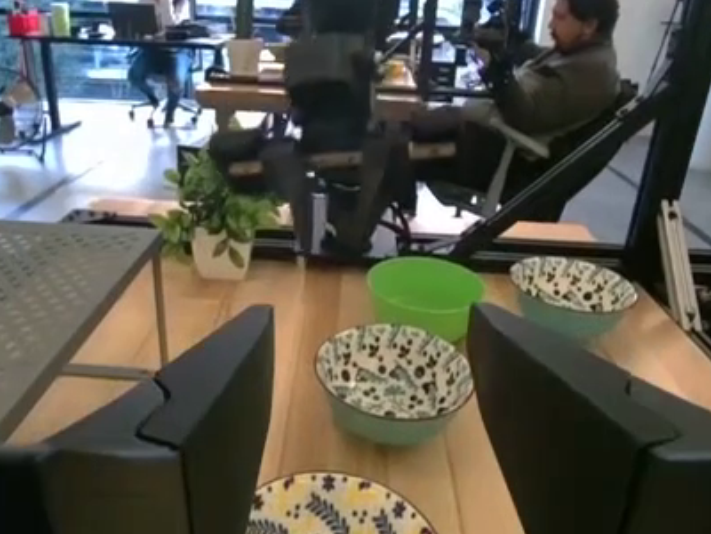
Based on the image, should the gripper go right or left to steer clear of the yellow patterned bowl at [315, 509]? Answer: right
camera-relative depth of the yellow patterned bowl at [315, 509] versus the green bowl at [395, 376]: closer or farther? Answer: closer
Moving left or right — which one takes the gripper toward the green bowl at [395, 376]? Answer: right
